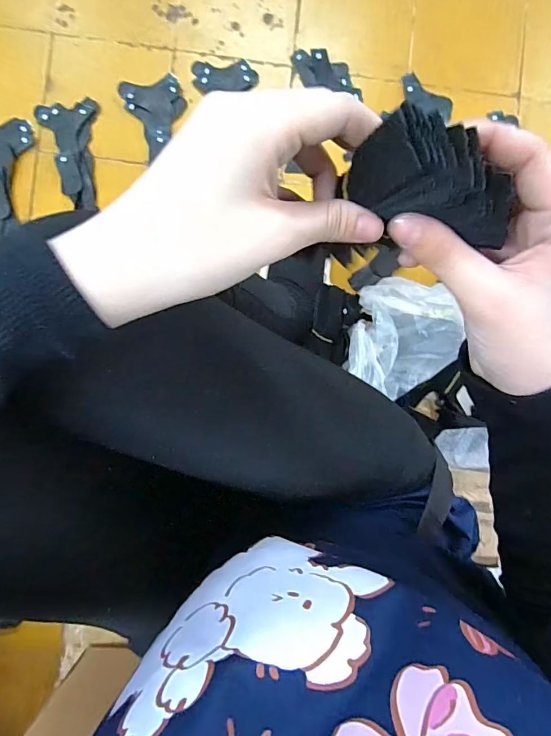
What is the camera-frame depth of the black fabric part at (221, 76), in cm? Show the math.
Opposite edges: (192, 78), (258, 76)
Actual span across the line of sight ≈ 10.8 cm
Span in pixels = √((258 − 192)² + (78 − 76)²) = 66 px
Focal length ≈ 420 px
Distance from the camera = focal length × actual span / span in pixels = 420 × 10.8 / 66 = 68.7 cm
